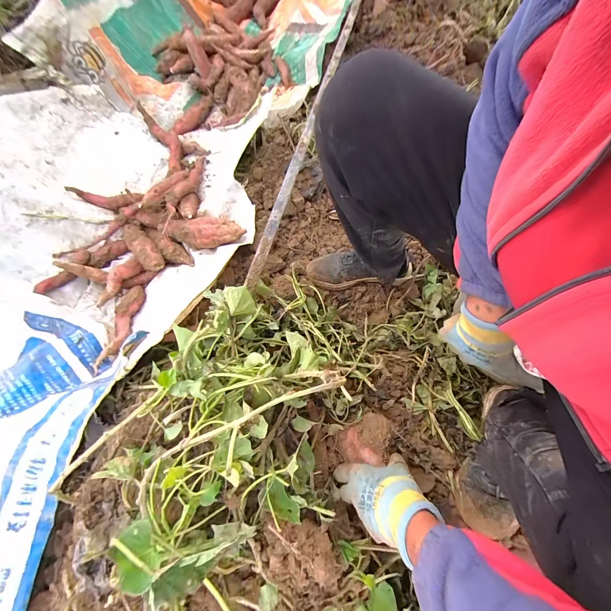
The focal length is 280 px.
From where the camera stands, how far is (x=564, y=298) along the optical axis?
15.6cm

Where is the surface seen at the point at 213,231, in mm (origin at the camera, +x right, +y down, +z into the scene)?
(-231, -186, 696)

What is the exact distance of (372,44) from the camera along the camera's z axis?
3.644 ft

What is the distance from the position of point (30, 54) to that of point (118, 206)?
1.667 feet

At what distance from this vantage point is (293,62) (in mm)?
1058

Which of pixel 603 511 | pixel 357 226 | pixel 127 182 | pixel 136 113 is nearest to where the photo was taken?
pixel 603 511

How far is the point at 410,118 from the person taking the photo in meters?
0.327

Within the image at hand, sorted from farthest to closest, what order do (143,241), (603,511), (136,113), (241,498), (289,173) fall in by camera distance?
(136,113) → (143,241) → (289,173) → (241,498) → (603,511)

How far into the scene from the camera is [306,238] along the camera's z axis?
0.754 m

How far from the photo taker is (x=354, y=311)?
0.696 metres

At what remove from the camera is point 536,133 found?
169 mm

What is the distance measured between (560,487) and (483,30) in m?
1.432

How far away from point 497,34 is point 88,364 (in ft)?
5.580

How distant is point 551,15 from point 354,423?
1.566 feet

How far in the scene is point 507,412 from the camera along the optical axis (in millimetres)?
449

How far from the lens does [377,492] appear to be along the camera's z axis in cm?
33.9

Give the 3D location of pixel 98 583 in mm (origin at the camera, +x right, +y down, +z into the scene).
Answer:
(-271, 364, 363)

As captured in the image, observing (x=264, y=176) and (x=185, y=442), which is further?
(x=264, y=176)

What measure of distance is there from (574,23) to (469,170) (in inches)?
6.59

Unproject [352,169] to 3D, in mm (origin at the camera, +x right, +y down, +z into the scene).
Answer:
(61, -178, 361)

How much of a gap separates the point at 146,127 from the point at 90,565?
1216 mm

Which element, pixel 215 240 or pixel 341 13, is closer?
pixel 215 240

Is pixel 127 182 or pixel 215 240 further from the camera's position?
pixel 127 182
